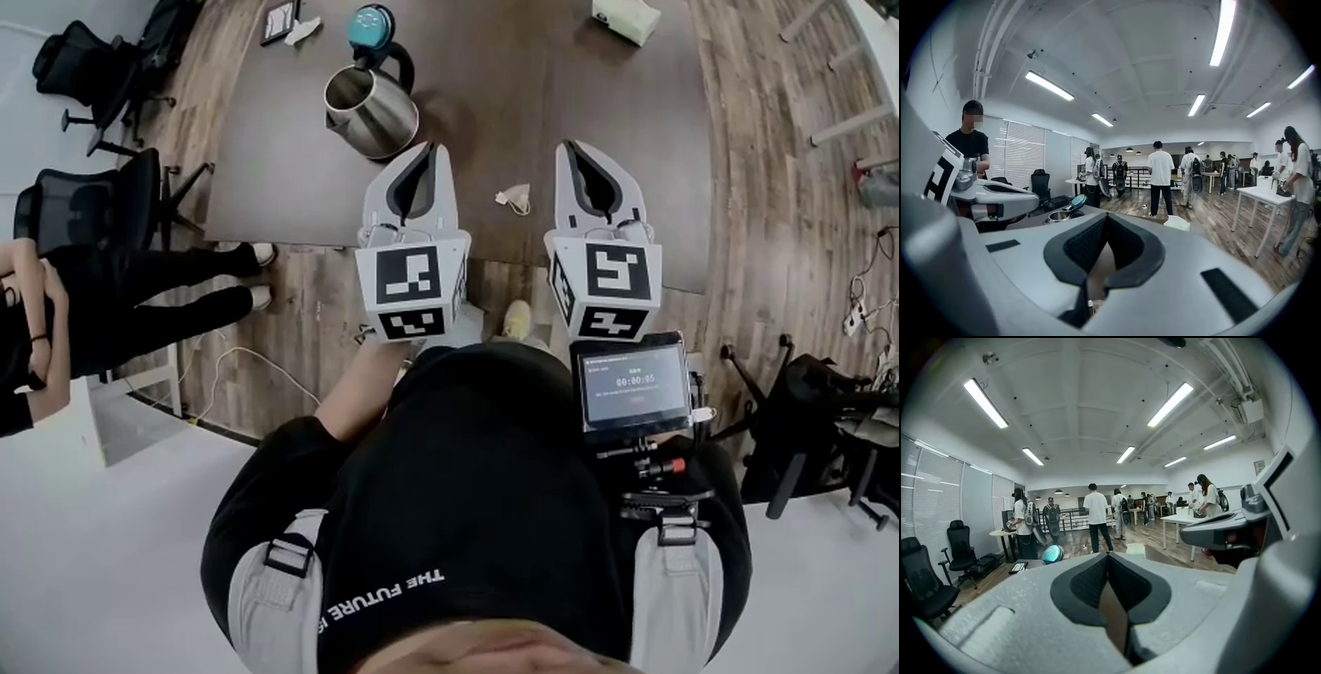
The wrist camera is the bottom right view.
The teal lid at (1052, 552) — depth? 0.314 meters
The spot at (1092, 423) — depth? 2.632 meters
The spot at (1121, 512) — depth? 3.021 meters
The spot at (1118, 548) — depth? 2.520 meters
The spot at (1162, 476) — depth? 5.581 meters
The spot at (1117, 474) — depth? 5.046 meters
